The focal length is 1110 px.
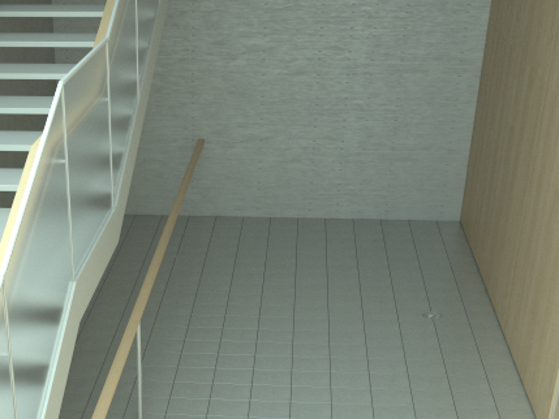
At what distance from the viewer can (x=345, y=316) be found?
1093cm

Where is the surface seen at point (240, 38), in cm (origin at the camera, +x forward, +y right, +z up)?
(1373, -46, 174)

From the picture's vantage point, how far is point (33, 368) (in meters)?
5.37

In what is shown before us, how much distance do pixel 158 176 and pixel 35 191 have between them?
8592 millimetres

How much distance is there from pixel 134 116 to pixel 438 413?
3181mm

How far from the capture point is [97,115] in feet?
23.9

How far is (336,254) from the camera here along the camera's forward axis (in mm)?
12820

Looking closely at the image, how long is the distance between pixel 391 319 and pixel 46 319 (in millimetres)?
5678

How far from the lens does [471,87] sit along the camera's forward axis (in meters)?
13.8

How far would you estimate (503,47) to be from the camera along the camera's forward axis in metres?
12.4

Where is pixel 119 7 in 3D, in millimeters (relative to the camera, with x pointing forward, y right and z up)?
(8190, -1066, 1245)

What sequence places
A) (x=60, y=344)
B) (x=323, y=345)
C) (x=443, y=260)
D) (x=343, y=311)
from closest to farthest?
(x=60, y=344)
(x=323, y=345)
(x=343, y=311)
(x=443, y=260)

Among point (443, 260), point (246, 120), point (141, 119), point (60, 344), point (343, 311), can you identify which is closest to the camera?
point (60, 344)

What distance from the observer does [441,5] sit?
13.6 meters

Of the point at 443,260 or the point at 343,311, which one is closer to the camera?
the point at 343,311

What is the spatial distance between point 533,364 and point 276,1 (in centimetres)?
591

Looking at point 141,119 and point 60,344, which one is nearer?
point 60,344

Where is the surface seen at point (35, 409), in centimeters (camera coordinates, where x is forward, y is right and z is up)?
(540, -117, -89)

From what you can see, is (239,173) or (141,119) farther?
(239,173)

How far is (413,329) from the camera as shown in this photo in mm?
10642

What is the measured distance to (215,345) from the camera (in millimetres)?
10143

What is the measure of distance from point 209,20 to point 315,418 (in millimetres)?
6149

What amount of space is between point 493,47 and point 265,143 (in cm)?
262
